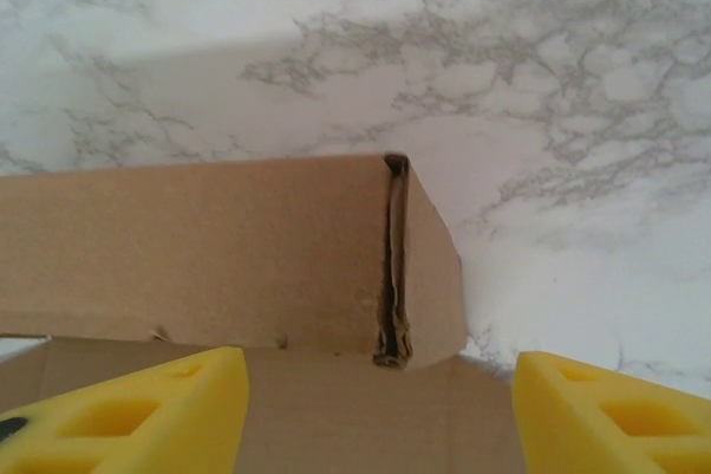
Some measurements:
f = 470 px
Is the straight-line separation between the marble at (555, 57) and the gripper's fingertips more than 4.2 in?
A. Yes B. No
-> A
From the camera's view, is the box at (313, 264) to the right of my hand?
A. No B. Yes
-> A
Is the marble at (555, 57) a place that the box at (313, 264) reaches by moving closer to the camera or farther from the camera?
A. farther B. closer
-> A
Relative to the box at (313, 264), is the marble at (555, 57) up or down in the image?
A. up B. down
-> A
